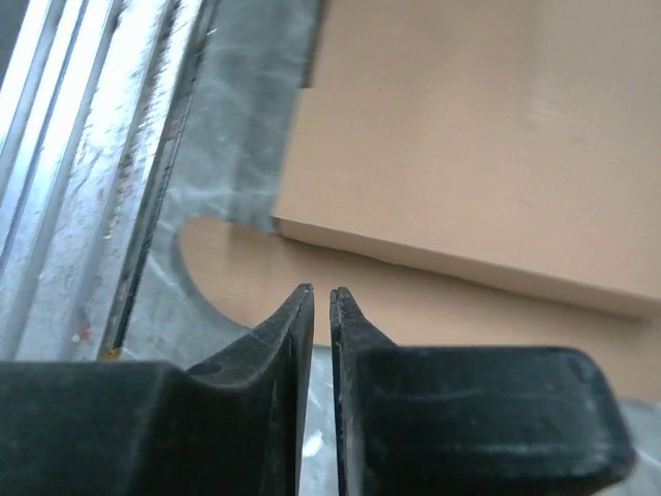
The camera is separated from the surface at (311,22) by 10 in.
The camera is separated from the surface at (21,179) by 9 in.
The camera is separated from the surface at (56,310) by 9 in.
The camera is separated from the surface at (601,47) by 8 in.
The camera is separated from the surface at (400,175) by 7 in.
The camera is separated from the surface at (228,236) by 9 in.
